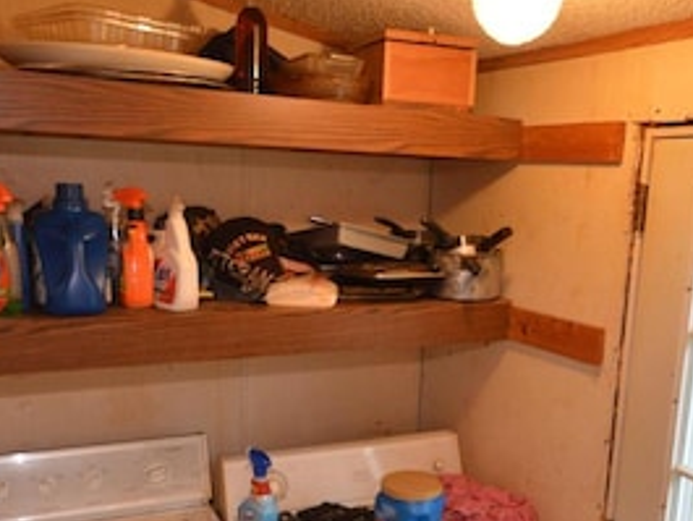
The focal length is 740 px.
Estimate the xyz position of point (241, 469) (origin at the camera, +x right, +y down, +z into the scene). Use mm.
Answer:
(-256, 520, 1788)

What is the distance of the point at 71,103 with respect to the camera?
4.29 ft

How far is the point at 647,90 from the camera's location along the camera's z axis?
4.99 ft

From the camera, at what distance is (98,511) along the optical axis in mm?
1718

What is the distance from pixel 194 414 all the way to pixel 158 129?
84 cm

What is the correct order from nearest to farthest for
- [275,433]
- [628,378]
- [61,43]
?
[61,43], [628,378], [275,433]

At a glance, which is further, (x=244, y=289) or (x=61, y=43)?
(x=244, y=289)

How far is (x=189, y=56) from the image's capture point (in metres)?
1.40

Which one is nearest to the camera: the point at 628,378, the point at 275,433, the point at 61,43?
the point at 61,43

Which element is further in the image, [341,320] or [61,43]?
[341,320]

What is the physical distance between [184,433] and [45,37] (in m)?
0.99

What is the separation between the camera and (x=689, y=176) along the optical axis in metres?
1.43

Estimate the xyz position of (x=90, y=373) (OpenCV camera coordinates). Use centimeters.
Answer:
(-62, 28, 180)

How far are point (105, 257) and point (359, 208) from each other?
2.68ft

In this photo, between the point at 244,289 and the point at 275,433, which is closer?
the point at 244,289

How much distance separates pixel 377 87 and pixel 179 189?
0.56 meters

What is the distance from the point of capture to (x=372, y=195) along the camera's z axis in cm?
212

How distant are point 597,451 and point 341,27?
1.20 meters

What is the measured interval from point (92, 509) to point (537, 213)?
1.27 meters

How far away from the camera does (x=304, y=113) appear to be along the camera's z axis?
1.49 meters

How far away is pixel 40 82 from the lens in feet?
4.22

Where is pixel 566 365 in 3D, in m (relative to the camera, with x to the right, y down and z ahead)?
(0.52, 0.25, 1.72)

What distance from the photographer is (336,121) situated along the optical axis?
1.52 metres
